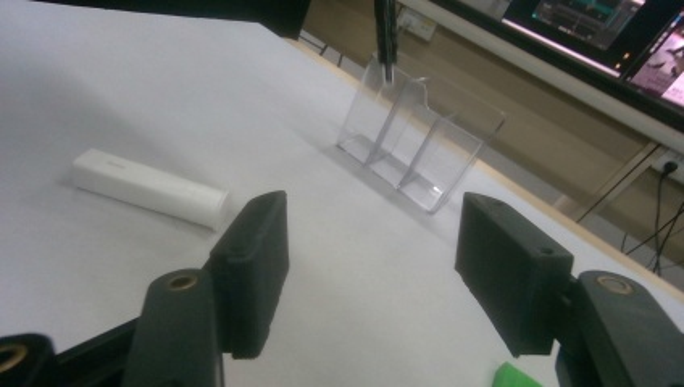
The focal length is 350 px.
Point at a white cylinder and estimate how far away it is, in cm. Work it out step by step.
Pixel: (112, 176)
Endpoints: (143, 207), (155, 170)
Size in the image = sqrt((155 - 143)^2 + (207 - 170)^2) = 39 px
Physical size: about 2.4 cm
Distance = focal length * physical size / size in the image = 350 * 2.4 / 39 = 21.5 cm
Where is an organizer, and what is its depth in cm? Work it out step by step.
Pixel: (418, 129)
Endpoints: (360, 86), (470, 165)
Size in the image = sqrt((470 - 360)^2 + (165 - 86)^2) = 135 px
Physical size: about 12.6 cm
Distance = focal length * physical size / size in the image = 350 * 12.6 / 135 = 32.7 cm
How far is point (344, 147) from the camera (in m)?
0.370
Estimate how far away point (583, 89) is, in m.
1.296
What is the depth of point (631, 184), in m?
1.441
